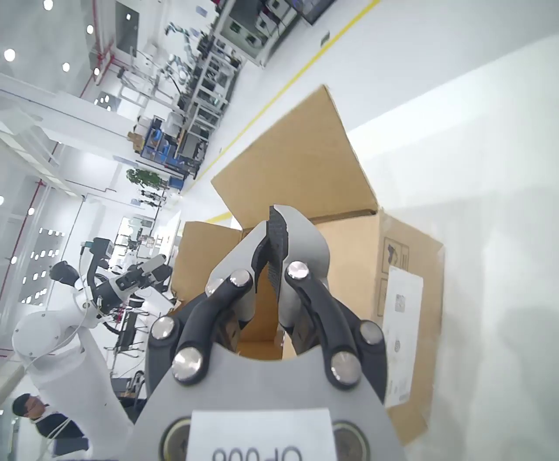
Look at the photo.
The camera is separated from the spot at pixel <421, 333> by 8.6in.
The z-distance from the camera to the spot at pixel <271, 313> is 17.6in.
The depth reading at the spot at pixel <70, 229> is 229.8in.
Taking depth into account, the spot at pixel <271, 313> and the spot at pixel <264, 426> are 16.9in apart.
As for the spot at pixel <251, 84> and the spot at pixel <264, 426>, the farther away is the spot at pixel <251, 84>.
